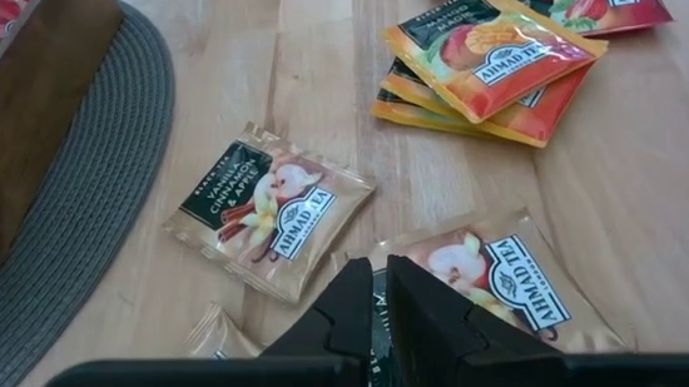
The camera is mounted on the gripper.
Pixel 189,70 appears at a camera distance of 245 millimetres.
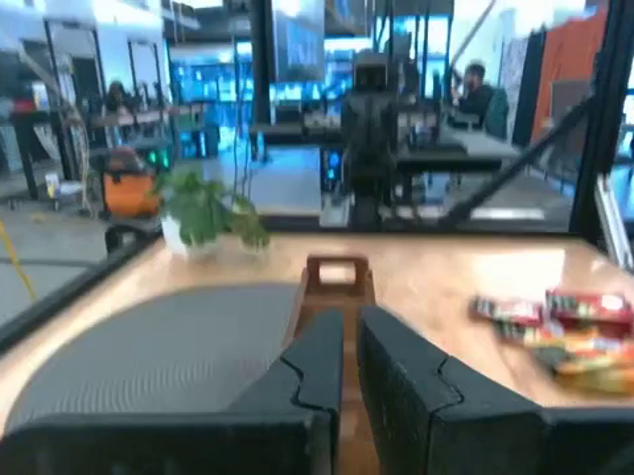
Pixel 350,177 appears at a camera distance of 734 millimetres.
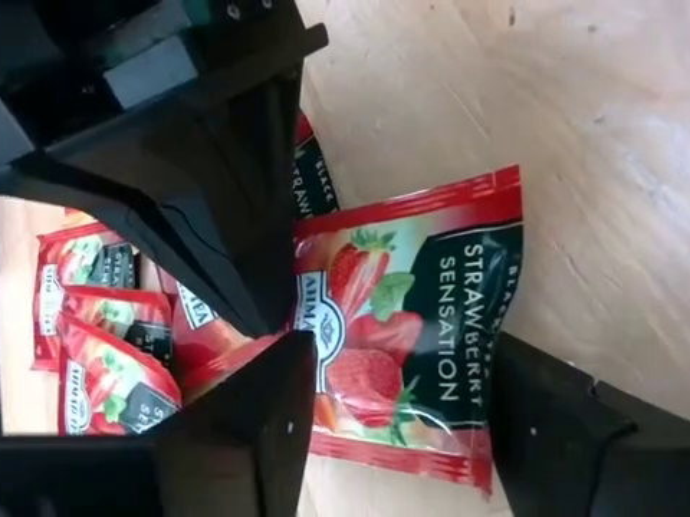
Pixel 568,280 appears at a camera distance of 97 millimetres.
